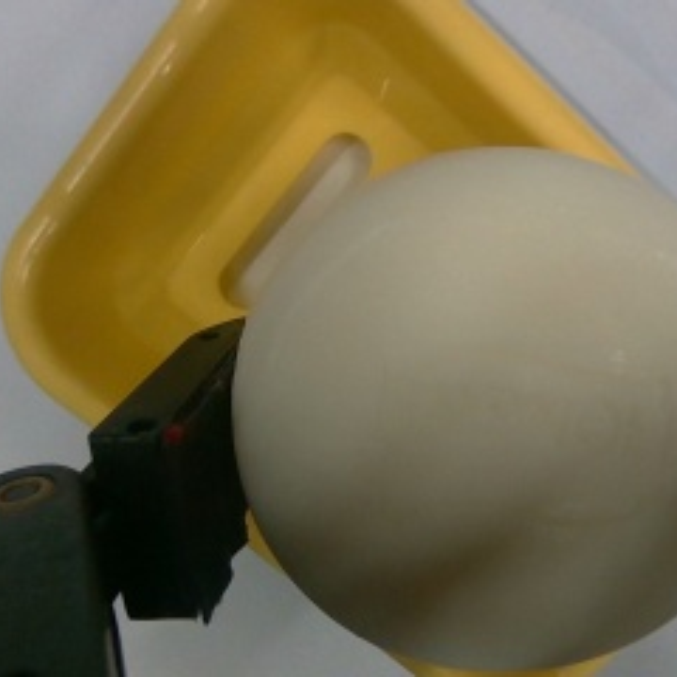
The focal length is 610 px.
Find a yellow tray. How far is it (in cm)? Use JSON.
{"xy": [153, 181], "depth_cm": 10.8}
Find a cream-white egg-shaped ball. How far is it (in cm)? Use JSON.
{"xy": [506, 410], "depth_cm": 6.5}
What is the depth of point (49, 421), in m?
0.146
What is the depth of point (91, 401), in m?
0.110
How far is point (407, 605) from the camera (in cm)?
7.2
